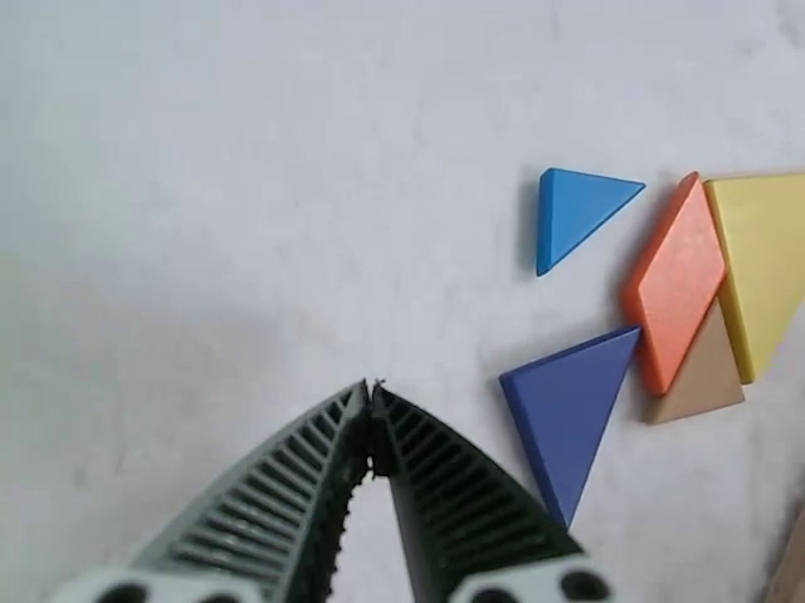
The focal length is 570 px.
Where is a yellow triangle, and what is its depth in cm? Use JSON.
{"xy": [761, 264], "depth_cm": 18.3}
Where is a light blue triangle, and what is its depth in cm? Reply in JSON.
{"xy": [577, 214], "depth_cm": 17.4}
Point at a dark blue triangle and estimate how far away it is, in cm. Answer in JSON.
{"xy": [572, 407], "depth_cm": 16.4}
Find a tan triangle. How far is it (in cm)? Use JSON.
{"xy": [703, 378], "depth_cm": 17.4}
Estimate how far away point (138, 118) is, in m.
0.162
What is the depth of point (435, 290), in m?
0.171
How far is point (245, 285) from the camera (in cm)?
16.0
